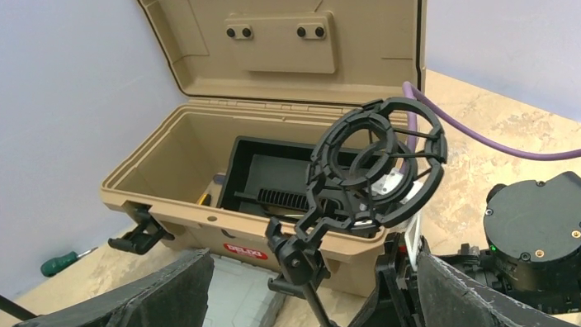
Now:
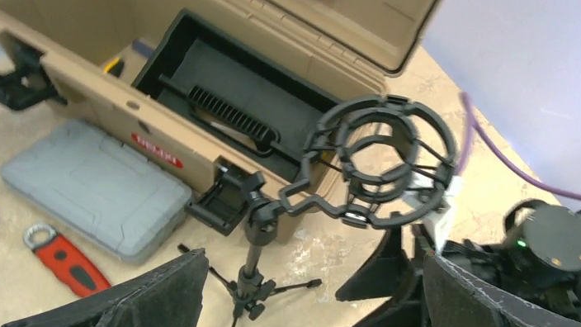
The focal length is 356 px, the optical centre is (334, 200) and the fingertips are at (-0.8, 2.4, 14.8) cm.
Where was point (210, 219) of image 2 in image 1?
[291, 289]
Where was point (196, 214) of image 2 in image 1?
[278, 287]
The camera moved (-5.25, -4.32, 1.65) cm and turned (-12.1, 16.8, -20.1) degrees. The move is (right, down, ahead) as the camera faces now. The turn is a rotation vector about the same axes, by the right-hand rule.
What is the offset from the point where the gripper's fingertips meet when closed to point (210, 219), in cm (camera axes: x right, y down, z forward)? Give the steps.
In image 1: (291, 289)
Lens distortion: small
Corrected for the turn = (291, 289) rotated by (12.1, -16.8, 20.1) degrees = (165, 177)
Shift in x = 165 − 210 = -45 px
Pixels from centre = 165 − 334 = -169 px
Depth = (focal length × move right − pixels from centre × move ahead) ÷ shift = (356 × (-5.25) − (-169) × 1.65) ÷ (-45) = (-1869 − (-278.85)) ÷ (-45) = -1590.15 ÷ (-45) = 35.3 cm
Right of the camera ≈ -12.5 cm
Down from the camera ≈ 1.9 cm
From the fingertips = (right, down, depth) − fingertips = (-12.5, 1.9, 35.3) − (-0.8, 2.4, 14.8) = (-11.7, -0.5, 20.5) cm
Between the fingers? no
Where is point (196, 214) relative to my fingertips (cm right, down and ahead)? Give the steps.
In image 1: (278, 287)
Lens distortion: small
Corrected for the turn = (278, 287) rotated by (12.1, -16.8, 20.1) degrees = (151, 171)
Shift in x = 151 − 196 = -45 px
Pixels from centre = 151 − 334 = -183 px
Depth = (focal length × move right − pixels from centre × move ahead) ÷ shift = (356 × (-5.25) − (-183) × 1.65) ÷ (-45) = (-1869 − (-301.95)) ÷ (-45) = -1567.05 ÷ (-45) = 34.8 cm
Right of the camera = (x − centre x) × depth ÷ focal length = (196 − 334) × 34.8 ÷ 356 = -13.5 cm
Down from the camera = (y − centre y) × depth ÷ focal length = (214 − 200) × 34.8 ÷ 356 = 1.4 cm
From the fingertips = (right, down, depth) − fingertips = (-13.5, 1.4, 34.8) − (-0.8, 2.4, 14.8) = (-12.7, -1.0, 20.0) cm
Between the fingers? no
